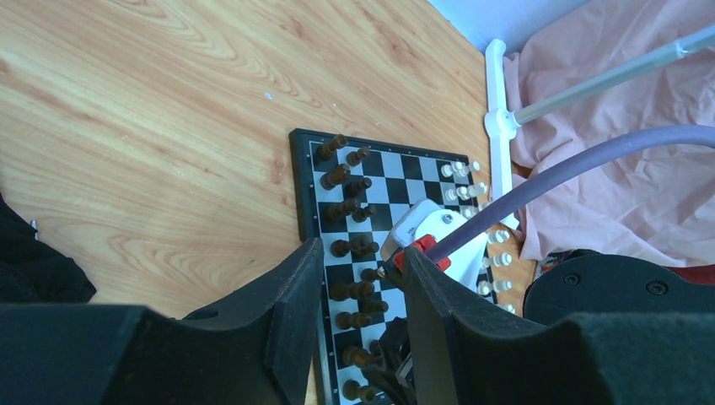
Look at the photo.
the board at [400, 168] lateral position vs fingertips:
41 millimetres to the right
the board at [400, 168] z distance from camera:
444 millimetres
the black cloth at [43, 278] forward separation from fingertips along the gripper's pointing direction:
23 millimetres
the black cloth at [43, 278] horizontal side vs hand:
left
